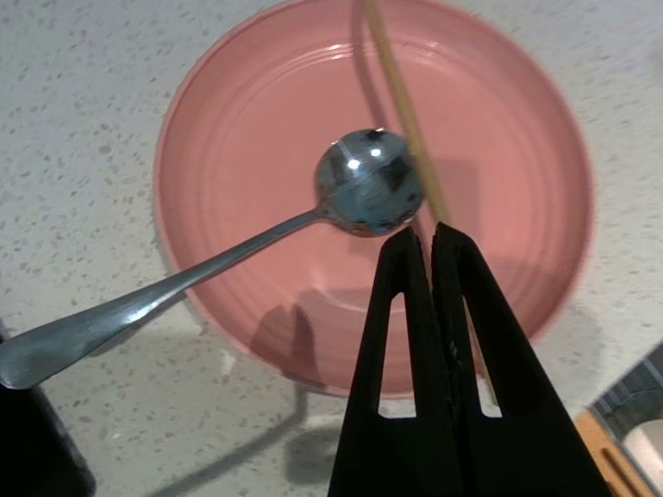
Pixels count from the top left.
* **viewer distance to the plate at <279, 143>:** 11 inches
* **est. distance the plate at <279, 143> to pixel <359, 216>:** 2 inches
* **measured distance pixel <597, 27> to pixel <179, 158>:** 9 inches
* **closer: pixel <597, 27> or pixel <359, 216>:** pixel <359, 216>
* **depth to pixel <344, 65>:** 11 inches
* **estimated depth of pixel <484, 175>:** 11 inches
* **range to pixel <179, 158>:** 10 inches
